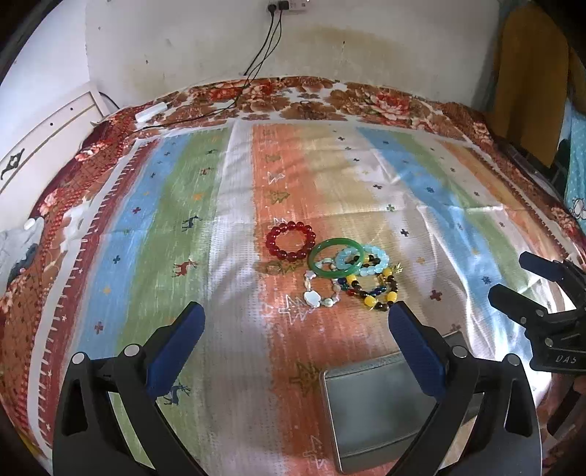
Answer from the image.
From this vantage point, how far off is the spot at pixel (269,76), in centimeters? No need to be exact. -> about 77 centimeters
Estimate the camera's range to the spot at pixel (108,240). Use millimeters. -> about 292 millimeters
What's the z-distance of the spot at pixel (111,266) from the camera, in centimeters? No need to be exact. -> about 26 centimeters
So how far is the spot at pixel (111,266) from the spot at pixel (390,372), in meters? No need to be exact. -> about 0.40 meters
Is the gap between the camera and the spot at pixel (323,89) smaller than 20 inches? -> no
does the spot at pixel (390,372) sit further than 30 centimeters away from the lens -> no
